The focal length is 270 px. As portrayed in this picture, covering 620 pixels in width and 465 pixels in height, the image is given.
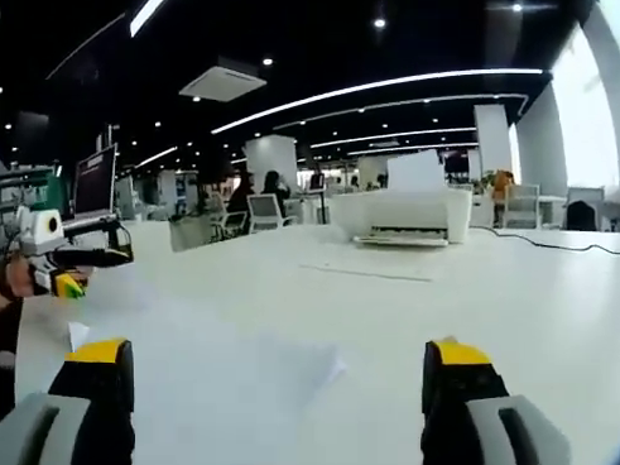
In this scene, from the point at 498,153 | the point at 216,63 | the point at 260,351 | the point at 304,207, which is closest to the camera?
the point at 260,351

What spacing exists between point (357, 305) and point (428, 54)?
4.125m

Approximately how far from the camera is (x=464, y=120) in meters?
5.164

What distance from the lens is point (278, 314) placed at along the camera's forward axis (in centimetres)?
36.0

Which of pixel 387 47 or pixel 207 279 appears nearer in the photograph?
pixel 207 279

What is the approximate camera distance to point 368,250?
707 mm

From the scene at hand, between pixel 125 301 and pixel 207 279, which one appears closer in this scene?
pixel 125 301

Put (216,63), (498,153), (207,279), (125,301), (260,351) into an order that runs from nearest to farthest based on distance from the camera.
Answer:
(260,351) → (125,301) → (207,279) → (216,63) → (498,153)

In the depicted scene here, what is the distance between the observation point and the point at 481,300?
332mm

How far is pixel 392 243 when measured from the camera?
2.318ft

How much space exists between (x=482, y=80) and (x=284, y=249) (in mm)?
5211

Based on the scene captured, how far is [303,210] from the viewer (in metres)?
3.783

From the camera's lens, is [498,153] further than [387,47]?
Yes

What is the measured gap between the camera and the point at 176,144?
4.894 meters

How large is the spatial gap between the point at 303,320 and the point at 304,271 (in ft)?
0.752

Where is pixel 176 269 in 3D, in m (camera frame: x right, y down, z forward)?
(-0.331, 0.096, 0.598)

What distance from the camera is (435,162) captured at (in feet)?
3.075

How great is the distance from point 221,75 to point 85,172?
272.0 centimetres

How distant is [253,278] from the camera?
1.728 feet

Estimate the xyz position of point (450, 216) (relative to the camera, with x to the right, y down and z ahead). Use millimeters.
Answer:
(395, -41, 672)

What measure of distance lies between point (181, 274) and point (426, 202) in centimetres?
66.4

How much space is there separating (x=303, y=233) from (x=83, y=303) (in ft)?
2.782

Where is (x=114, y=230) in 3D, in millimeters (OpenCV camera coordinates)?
(-725, -2, 798)
